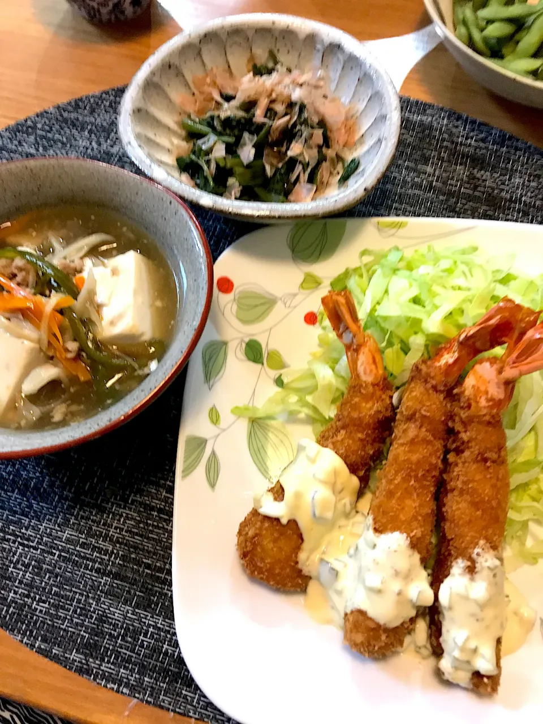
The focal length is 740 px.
the speckled glaze bowl located at column 234, row 54 distance to camera: 41 centimeters
length (the fried shrimp with sauce located at column 416, row 486): 16 centimeters
the speckled glaze bowl located at column 234, row 54 width estimate: 14 centimeters
the bowl rim located at column 261, row 206 breadth: 13 centimeters
the bowl rim located at column 261, row 206 → the speckled glaze bowl located at column 234, row 54 length: 12 centimeters
